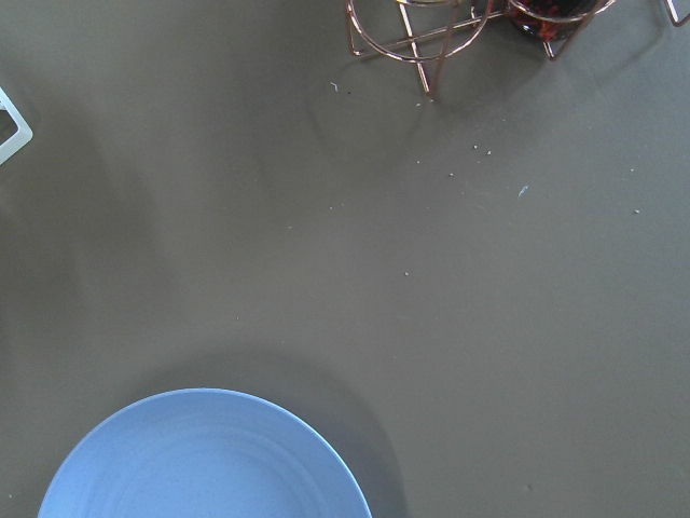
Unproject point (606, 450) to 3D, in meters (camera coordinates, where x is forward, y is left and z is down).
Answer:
(0.328, -0.171, 0.124)

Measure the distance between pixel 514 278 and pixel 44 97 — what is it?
36.4cm

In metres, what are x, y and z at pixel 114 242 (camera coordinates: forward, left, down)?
(0.358, 0.165, -0.014)

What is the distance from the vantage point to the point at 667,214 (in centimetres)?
33.6

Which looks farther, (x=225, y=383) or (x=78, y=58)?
(x=78, y=58)

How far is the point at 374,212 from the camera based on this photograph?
349 mm

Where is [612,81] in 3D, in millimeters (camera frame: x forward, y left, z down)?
(345, -184, -124)

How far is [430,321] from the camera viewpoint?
341mm

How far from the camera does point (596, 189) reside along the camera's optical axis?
0.340 m

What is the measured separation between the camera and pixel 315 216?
13.81 inches

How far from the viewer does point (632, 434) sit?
328 millimetres

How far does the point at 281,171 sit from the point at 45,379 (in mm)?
223

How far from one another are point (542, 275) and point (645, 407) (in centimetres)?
10.8

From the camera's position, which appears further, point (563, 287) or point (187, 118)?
point (187, 118)

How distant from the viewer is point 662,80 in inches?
13.50

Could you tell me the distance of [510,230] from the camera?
342 millimetres

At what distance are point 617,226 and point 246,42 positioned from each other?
290 mm

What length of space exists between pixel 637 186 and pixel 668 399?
0.143 meters

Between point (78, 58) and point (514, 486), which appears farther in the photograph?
point (78, 58)

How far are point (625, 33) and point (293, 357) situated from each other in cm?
32.2

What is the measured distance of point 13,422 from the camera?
0.354m
